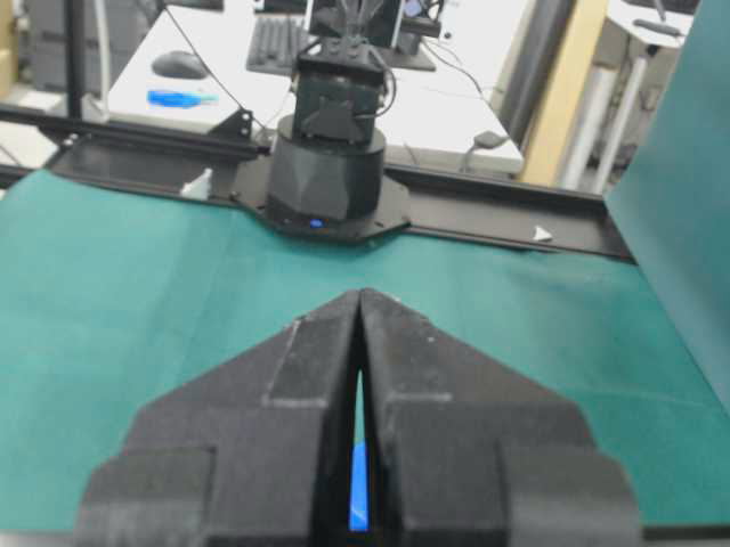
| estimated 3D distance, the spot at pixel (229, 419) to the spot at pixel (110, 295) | 56.8 centimetres |
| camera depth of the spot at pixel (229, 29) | 146.3 centimetres |
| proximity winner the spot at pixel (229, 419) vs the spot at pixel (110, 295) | the spot at pixel (229, 419) |
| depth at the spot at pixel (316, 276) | 71.0 centimetres |
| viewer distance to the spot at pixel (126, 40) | 238.4 centimetres |
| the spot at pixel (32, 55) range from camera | 273.2 centimetres |
